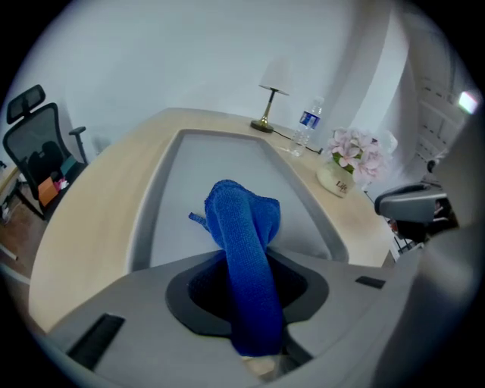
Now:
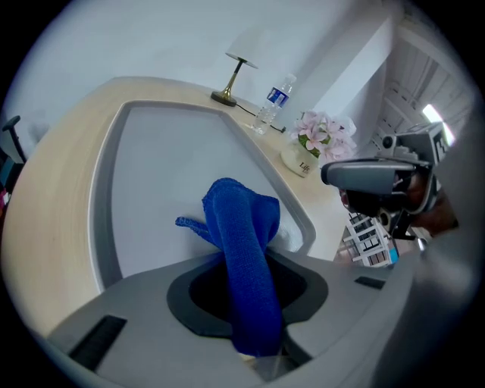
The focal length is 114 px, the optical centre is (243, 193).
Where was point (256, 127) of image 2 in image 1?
[292, 150]
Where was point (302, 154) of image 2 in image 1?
[337, 172]
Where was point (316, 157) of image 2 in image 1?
[350, 173]
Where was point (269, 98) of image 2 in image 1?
[301, 121]
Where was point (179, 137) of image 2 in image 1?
[223, 159]
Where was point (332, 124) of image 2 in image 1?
[363, 138]
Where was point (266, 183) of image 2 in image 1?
[298, 200]
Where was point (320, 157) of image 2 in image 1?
[355, 172]
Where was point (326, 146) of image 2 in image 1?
[360, 161]
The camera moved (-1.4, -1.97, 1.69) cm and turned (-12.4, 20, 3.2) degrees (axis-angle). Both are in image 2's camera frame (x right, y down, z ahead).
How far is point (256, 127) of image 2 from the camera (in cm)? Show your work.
Match in image 1: (292, 150)
Lens distortion: too large to triangulate
Depth ≈ 37.8 cm
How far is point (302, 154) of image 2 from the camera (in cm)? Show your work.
Match in image 1: (337, 172)
Lens distortion: too large to triangulate
Depth ≈ 29.5 cm
